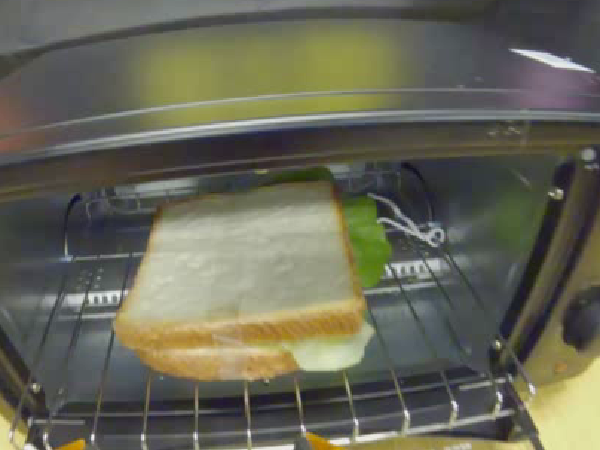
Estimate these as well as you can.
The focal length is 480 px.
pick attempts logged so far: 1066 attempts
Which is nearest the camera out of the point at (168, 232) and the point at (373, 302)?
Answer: the point at (168, 232)
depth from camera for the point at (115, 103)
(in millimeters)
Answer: 153 mm
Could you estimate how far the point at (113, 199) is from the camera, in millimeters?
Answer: 360 mm
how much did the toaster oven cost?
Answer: i can't tell its price from a photo.
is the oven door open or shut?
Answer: open
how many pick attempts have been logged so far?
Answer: 1066 attempts
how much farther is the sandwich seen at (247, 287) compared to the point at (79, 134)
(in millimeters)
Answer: 71 mm
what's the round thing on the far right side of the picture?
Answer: a dark control knob
